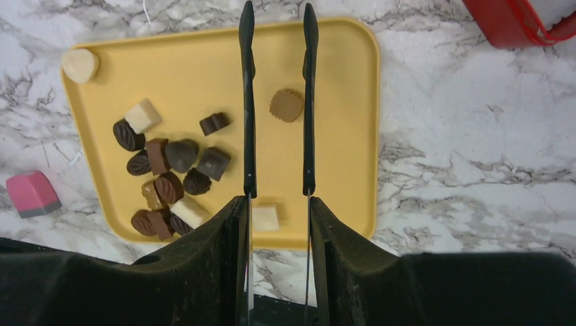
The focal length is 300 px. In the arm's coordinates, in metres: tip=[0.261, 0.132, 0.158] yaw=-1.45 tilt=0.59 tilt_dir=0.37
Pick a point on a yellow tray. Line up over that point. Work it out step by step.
Yellow tray: pixel (176, 69)
Spot straight below the gripper: (309, 140)
Offset right in the picture ≈ -0.127 m
Offset up in the picture ≈ 0.067 m
Picture right, in the arm's axes = (cos(yaw), sin(yaw)) = (cos(-1.45), sin(-1.45)) = (0.121, -0.993)
Picture up, in the arm's axes = (-sin(yaw), cos(yaw)) = (0.993, 0.121)
Move = offset right × picture right + offset up × picture up = -0.127 × (0.121, -0.993) + 0.067 × (0.993, 0.121) = (0.051, 0.134) m
New position = tip + move = (0.261, 0.132) + (0.051, 0.134) = (0.312, 0.266) m
Length of the move = √(0.051² + 0.134²) = 0.143 m
Already lined up (within 0.02 m)? 0.143 ≥ 0.02, so no
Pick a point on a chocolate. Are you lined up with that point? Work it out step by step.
Chocolate: pixel (130, 140)
Spot straight below the gripper: (309, 140)
Offset right in the picture ≈ -0.183 m
Offset up in the picture ≈ -0.002 m
Picture right, in the arm's axes = (cos(yaw), sin(yaw)) = (cos(-1.45), sin(-1.45)) = (0.121, -0.993)
Picture up, in the arm's axes = (-sin(yaw), cos(yaw)) = (0.993, 0.121)
Move = offset right × picture right + offset up × picture up = -0.183 × (0.121, -0.993) + (-0.002) × (0.993, 0.121) = (-0.024, 0.181) m
New position = tip + move = (0.261, 0.132) + (-0.024, 0.181) = (0.237, 0.313) m
Length of the move = √((-0.024)² + 0.181²) = 0.183 m
Lined up (within 0.02 m)? 0.183 ≥ 0.02, so no
